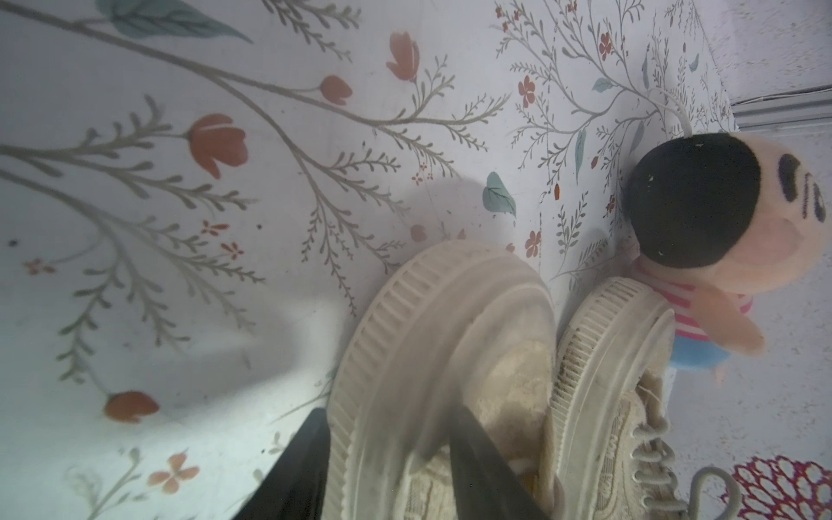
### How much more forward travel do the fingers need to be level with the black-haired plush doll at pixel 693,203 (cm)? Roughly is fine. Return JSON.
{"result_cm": 12}

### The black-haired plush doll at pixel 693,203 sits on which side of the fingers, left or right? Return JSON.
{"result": "right"}

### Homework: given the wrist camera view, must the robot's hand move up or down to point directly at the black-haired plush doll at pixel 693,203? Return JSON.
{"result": "up"}

